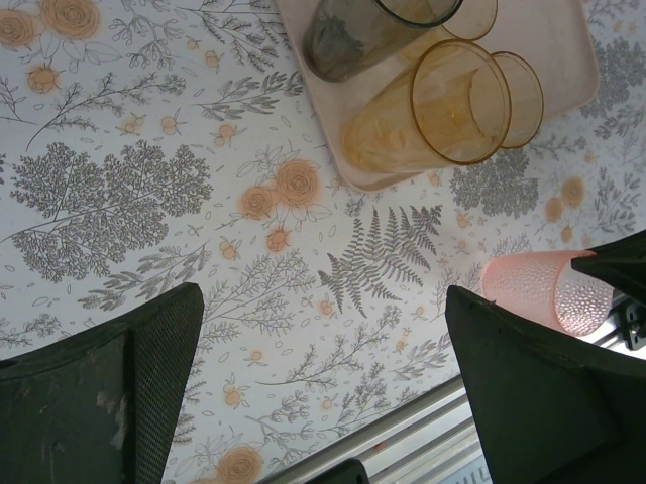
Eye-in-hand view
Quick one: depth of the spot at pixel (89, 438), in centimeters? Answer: Roughly 7.9 cm
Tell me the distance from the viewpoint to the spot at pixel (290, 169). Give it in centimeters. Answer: Roughly 36.8 cm
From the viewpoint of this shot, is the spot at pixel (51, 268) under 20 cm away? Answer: Nope
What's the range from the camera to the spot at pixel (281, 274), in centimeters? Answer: Roughly 36.8 cm
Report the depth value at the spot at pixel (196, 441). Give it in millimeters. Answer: Roughly 346 mm
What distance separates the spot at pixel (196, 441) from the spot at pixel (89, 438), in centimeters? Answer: Roughly 30.6 cm
